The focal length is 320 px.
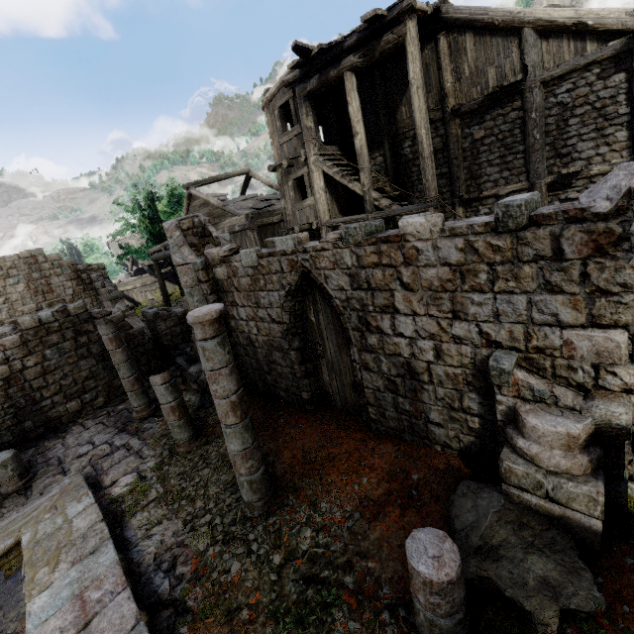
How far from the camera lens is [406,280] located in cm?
519

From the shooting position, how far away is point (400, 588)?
403 centimetres

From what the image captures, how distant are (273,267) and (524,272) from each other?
16.2ft

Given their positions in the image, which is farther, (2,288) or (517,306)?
(2,288)

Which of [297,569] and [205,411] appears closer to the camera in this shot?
[297,569]

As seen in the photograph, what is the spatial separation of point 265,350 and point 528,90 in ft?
36.0

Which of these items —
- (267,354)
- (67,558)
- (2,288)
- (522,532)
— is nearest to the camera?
(522,532)

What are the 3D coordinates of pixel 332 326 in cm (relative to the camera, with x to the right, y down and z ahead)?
(34, 21, 710)

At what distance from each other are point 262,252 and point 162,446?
6.07 metres

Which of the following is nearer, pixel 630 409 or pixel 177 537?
pixel 630 409

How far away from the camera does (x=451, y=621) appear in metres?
3.24

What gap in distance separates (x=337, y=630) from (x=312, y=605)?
45cm

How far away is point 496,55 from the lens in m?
9.85

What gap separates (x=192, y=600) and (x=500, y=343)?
588cm

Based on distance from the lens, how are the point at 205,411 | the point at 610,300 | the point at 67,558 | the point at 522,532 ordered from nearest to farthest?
the point at 610,300
the point at 522,532
the point at 67,558
the point at 205,411

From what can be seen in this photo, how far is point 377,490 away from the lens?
215 inches

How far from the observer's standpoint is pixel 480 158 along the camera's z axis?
11000 mm

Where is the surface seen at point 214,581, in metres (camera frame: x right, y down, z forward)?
(-1.58, 4.06, 4.88)

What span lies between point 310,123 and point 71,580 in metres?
14.4

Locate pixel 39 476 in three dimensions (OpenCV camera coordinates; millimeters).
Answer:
(-7711, 4440, 8797)

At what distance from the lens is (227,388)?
204 inches

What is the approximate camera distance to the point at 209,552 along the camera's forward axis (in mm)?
5348

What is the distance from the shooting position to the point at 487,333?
4602 mm
